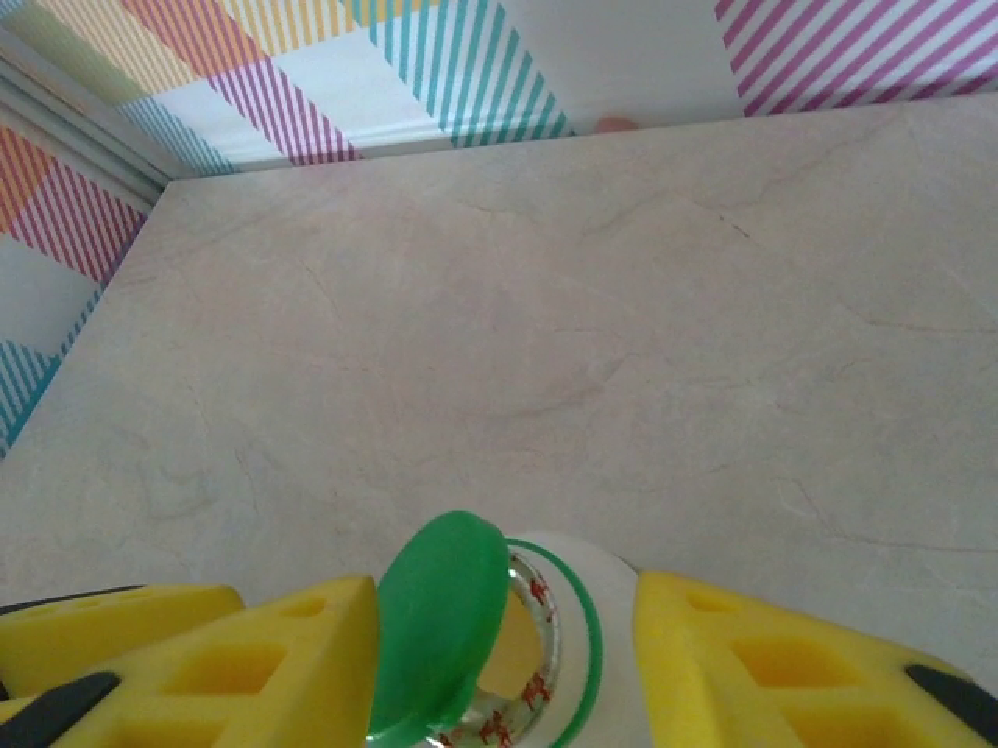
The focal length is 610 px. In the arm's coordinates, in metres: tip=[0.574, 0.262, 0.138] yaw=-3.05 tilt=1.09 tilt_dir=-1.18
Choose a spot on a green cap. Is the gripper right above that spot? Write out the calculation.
Green cap: at (445, 588)
Spot straight below the gripper: (501, 607)
Gap right in the image ≈ -0.010 m
Gap up in the image ≈ 0.004 m
Image right, in the arm's axes = (cos(yaw), sin(yaw)) = (cos(-3.05), sin(-3.05)) = (-0.996, -0.091)
Image up, in the arm's axes = (-sin(yaw), cos(yaw)) = (0.091, -0.996)
Move = gap right * image right + gap up * image up = -0.010 * (-0.996, -0.091) + 0.004 * (0.091, -0.996) = (0.010, -0.003) m
Target = tip + move = (0.574, 0.262) + (0.010, -0.003) = (0.584, 0.259) m
Distance to move = sqrt(0.010^2 + (-0.003)^2) = 0.010 m
Lined up (within 0.02 m)? 0.010 < 0.02, so yes
